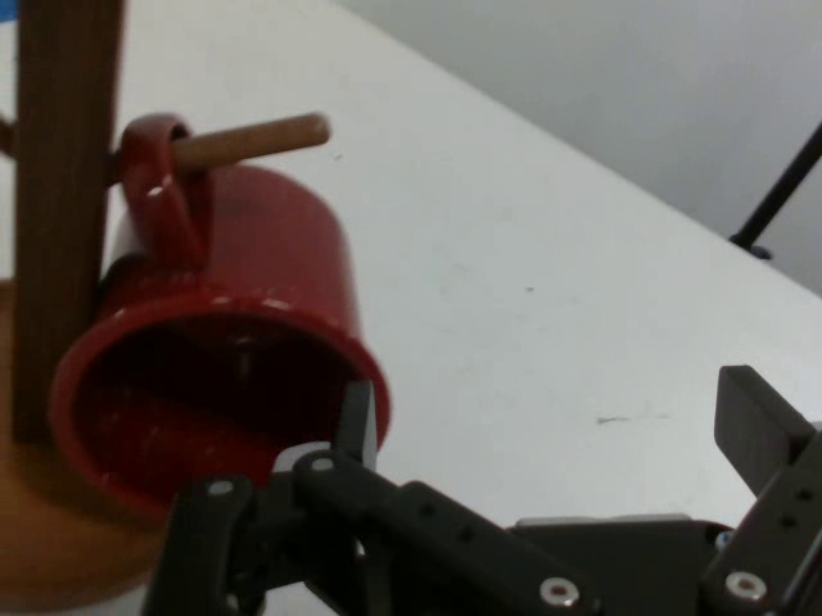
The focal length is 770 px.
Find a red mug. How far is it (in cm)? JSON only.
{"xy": [221, 352], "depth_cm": 29.3}
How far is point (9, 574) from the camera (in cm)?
25.5
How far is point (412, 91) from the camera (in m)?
0.615
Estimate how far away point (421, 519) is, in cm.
11.2
